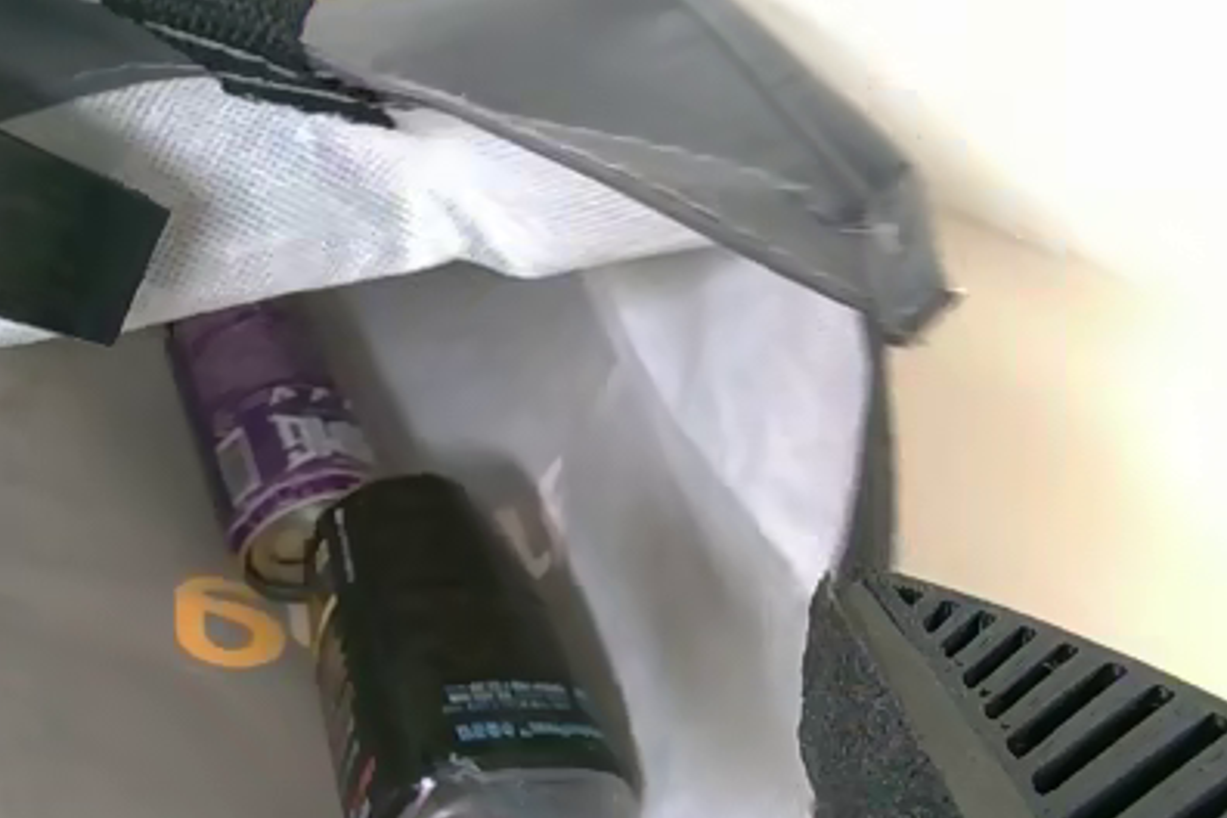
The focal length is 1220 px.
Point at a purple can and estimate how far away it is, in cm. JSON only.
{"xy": [268, 429], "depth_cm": 40.5}
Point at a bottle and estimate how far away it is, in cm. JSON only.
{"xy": [475, 704], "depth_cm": 30.6}
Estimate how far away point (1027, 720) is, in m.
0.088
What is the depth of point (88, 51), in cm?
16.3
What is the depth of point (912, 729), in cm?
8.9
